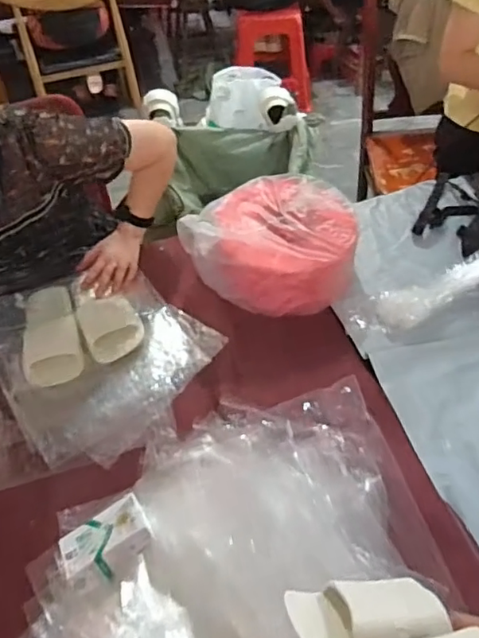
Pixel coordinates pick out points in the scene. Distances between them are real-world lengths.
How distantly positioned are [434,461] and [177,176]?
96.7 centimetres

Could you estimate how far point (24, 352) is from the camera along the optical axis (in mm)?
970

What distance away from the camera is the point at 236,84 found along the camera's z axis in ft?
4.898

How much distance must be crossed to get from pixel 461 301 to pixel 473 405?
20.8cm

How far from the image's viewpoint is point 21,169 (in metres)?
0.872

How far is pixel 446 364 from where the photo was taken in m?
0.946

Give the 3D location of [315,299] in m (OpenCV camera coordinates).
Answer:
(0.138, -0.039, 0.986)

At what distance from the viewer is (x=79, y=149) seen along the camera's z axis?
2.918 feet

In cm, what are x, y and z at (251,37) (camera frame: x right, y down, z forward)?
(5.0, -120.3, 220.4)

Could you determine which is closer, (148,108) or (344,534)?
(344,534)

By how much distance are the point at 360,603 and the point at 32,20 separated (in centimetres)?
224.9

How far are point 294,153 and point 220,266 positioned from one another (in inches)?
22.54

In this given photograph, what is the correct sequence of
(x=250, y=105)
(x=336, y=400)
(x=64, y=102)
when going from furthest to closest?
(x=250, y=105) → (x=64, y=102) → (x=336, y=400)

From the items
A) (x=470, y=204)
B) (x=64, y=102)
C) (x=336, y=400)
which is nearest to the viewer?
(x=336, y=400)

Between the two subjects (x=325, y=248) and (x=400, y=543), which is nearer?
(x=400, y=543)

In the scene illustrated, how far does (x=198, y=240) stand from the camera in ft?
3.101

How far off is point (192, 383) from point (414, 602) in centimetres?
50.4

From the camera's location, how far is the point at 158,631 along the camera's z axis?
0.705 m

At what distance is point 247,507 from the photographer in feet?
2.377

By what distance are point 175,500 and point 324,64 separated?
2.271 meters

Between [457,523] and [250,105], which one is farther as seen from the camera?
[250,105]

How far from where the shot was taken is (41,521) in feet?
2.675

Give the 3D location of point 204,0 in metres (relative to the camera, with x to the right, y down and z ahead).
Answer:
(-0.167, -1.466, 2.362)
